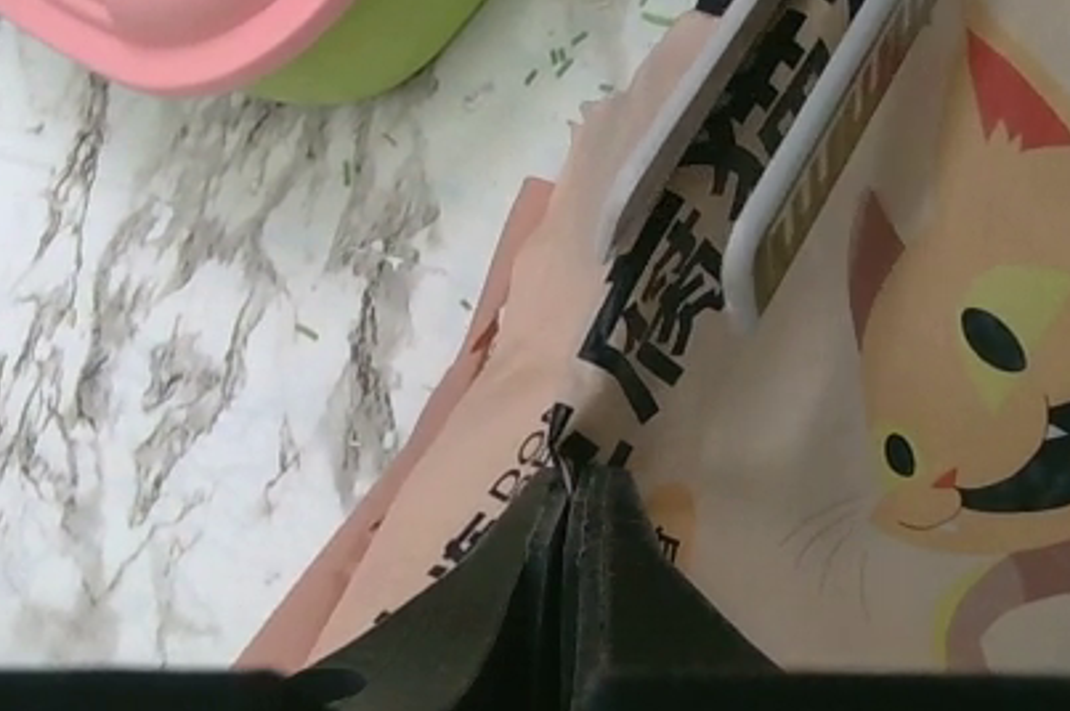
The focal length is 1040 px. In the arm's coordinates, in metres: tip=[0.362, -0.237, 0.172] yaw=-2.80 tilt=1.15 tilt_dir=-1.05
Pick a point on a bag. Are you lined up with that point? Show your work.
Bag: pixel (954, 457)
Going straight down, the gripper lands at: (807, 549)
Error right in the image ≈ 0.049 m
Error up in the image ≈ 0.008 m
Image right, in the arm's axes = (cos(yaw), sin(yaw)) = (cos(-2.80), sin(-2.80)) = (-0.942, -0.335)
Image up, in the arm's axes = (-sin(yaw), cos(yaw)) = (0.335, -0.942)
Move = error right * image right + error up * image up = 0.049 * (-0.942, -0.335) + 0.008 * (0.335, -0.942) = (-0.043, -0.024) m
Target = tip + move = (0.362, -0.237) + (-0.043, -0.024) = (0.319, -0.261) m
Distance to move = sqrt((-0.043)^2 + (-0.024)^2) = 0.049 m
Lined up (within 0.02 m)? 0.049 >= 0.02, so no
